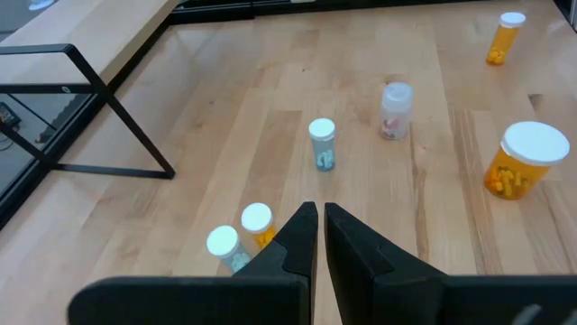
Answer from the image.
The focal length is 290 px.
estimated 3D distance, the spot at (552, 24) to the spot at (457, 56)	15.3 centimeters
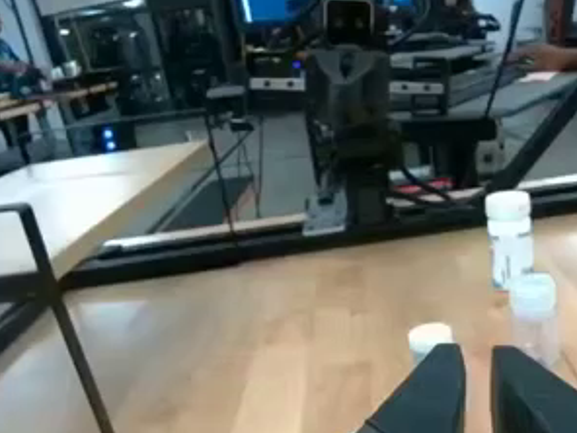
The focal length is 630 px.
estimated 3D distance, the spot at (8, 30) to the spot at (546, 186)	460.6 centimeters
